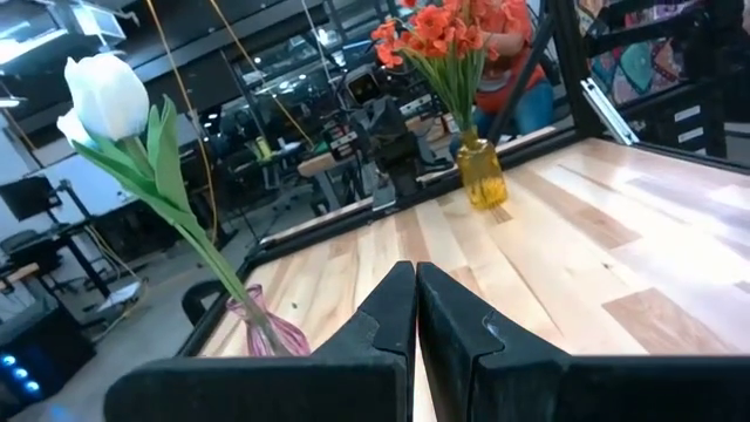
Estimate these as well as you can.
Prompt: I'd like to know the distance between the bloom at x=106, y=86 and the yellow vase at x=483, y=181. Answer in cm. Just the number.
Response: 50.3

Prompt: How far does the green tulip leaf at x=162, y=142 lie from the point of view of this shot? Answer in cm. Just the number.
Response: 23.9

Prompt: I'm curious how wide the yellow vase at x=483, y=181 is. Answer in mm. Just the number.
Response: 60

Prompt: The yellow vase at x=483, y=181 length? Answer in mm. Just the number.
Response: 126

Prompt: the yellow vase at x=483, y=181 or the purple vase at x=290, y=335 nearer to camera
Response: purple vase

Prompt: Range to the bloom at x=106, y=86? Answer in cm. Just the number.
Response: 20.5

